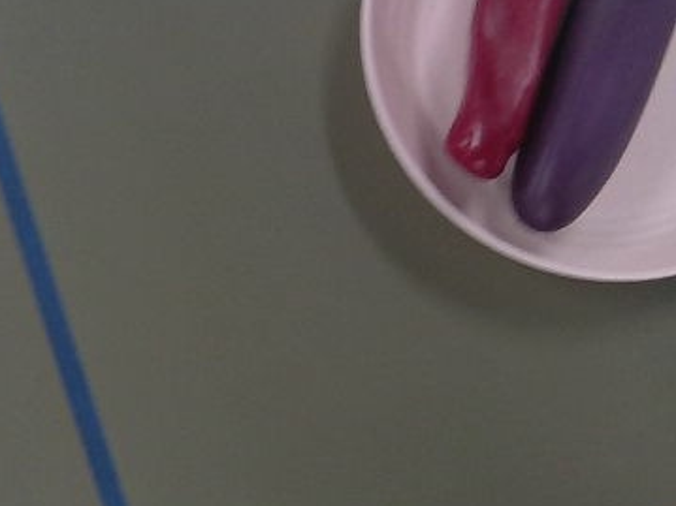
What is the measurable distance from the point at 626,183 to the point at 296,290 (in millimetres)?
147

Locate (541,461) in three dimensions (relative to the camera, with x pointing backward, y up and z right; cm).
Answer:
(-37.3, -8.9, 8.7)

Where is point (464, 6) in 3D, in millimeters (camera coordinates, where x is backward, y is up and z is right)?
(-377, 105, 54)

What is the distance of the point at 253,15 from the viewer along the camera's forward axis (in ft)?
1.238

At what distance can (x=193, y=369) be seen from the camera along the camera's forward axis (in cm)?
36.7

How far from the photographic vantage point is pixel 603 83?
336 mm

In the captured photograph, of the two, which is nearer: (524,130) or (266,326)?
(524,130)

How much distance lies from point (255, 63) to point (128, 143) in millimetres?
64

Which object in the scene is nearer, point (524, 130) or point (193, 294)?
point (524, 130)

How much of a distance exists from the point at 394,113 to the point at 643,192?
11.2 centimetres

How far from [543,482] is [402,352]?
0.082 m

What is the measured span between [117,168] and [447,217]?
142 mm

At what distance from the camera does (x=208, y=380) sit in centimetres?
36.7

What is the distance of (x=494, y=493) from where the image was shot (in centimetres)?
37.1

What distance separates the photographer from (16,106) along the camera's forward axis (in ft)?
1.212

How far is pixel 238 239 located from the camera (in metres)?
0.371

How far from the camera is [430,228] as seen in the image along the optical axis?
14.81 inches

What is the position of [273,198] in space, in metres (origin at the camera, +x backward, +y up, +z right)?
(-0.373, 0.023, -0.027)

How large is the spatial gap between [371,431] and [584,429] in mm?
91

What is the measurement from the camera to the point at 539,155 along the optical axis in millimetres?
338

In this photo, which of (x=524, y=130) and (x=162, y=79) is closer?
(x=524, y=130)
